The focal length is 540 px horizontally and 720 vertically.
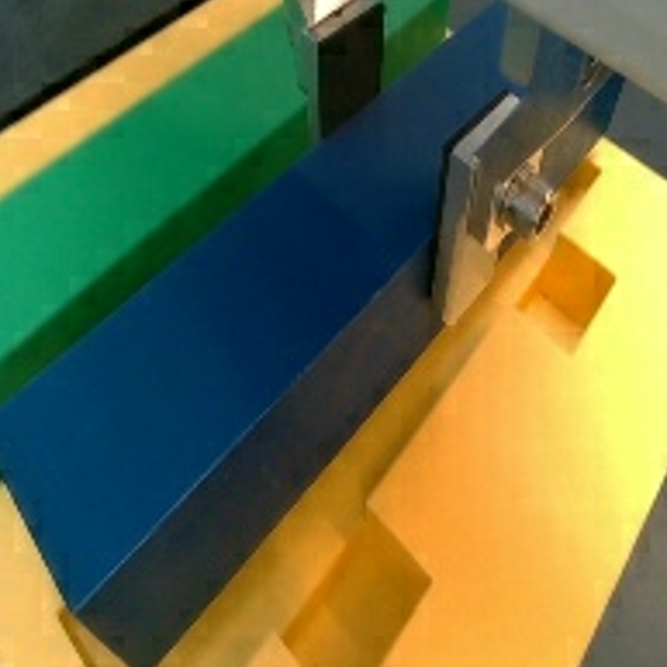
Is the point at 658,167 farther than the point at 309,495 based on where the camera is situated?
Yes

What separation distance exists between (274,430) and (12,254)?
0.086 meters

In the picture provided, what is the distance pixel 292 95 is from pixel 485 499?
0.360 ft

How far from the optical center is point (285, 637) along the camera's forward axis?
0.463 ft

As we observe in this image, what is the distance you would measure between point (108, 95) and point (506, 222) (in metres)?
0.170

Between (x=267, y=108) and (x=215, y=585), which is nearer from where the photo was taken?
(x=215, y=585)

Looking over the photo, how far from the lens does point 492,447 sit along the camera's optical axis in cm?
14.8

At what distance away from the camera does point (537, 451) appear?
0.147 meters

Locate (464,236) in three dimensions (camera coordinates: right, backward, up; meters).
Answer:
(0.028, -0.113, 0.015)

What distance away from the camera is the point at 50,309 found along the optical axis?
0.449ft

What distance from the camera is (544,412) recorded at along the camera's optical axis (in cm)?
15.2

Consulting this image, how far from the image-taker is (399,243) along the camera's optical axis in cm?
12.1

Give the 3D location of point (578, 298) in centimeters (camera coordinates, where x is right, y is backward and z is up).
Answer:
(8.9, -19.1, 0.9)

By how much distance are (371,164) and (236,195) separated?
0.051 meters

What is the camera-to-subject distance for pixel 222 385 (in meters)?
0.105

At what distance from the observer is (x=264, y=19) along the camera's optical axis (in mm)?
191

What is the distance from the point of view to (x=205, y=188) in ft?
0.511

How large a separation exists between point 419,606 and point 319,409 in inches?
1.80

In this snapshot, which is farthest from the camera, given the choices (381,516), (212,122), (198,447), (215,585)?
(212,122)

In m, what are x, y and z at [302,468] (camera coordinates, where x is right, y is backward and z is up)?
(-0.007, -0.125, -0.023)

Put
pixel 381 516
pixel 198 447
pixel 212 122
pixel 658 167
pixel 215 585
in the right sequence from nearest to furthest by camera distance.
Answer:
pixel 198 447 → pixel 215 585 → pixel 381 516 → pixel 212 122 → pixel 658 167

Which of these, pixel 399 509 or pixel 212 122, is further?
pixel 212 122

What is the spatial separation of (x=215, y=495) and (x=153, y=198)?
0.078 m
